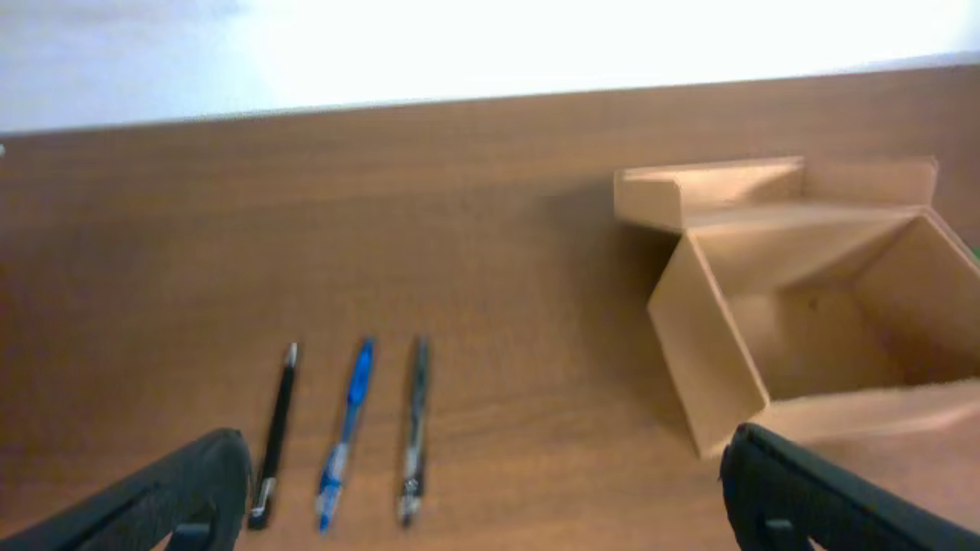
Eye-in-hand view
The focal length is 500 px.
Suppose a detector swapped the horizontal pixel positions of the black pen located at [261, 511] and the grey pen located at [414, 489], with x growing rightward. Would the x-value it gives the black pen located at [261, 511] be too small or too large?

Too large

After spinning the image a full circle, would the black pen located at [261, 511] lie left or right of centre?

Left

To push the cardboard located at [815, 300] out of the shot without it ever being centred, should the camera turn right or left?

Left

